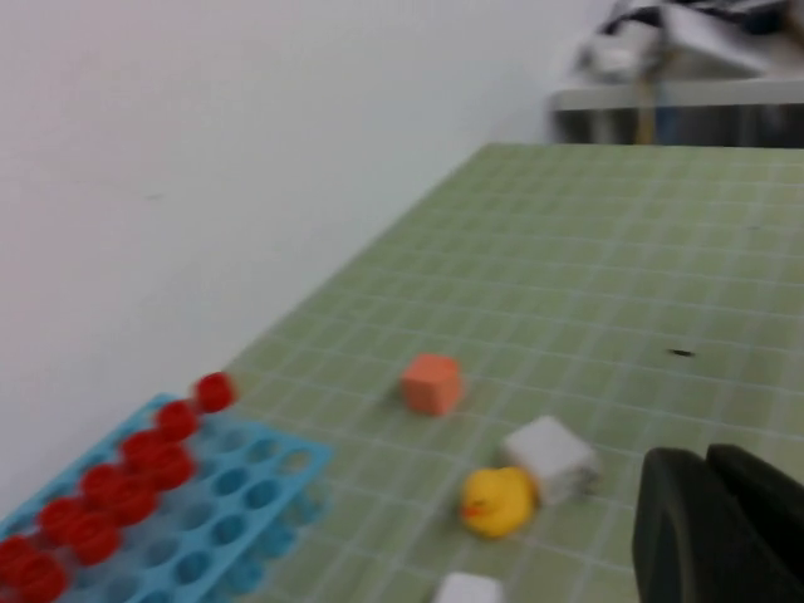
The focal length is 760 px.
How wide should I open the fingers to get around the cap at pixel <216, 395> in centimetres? ~2.9cm.
